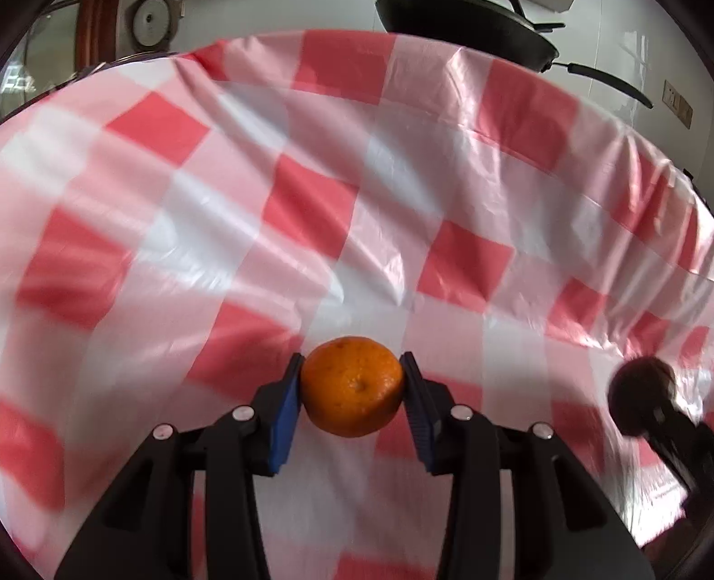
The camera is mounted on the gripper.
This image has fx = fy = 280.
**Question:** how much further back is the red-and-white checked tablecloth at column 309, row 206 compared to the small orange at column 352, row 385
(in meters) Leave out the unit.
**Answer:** 0.082

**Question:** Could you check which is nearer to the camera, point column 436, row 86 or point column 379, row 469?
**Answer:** point column 379, row 469

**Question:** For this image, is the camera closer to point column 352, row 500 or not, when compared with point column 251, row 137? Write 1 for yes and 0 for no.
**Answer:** 1

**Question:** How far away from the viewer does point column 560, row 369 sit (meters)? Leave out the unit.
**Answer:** 0.167

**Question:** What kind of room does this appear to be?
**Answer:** It looks like a kitchen, with a dark pan in the background.

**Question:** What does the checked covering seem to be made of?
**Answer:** It seems to be made of thin, shiny plastic.

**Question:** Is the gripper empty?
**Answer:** No, it is holding a round orange fruit.

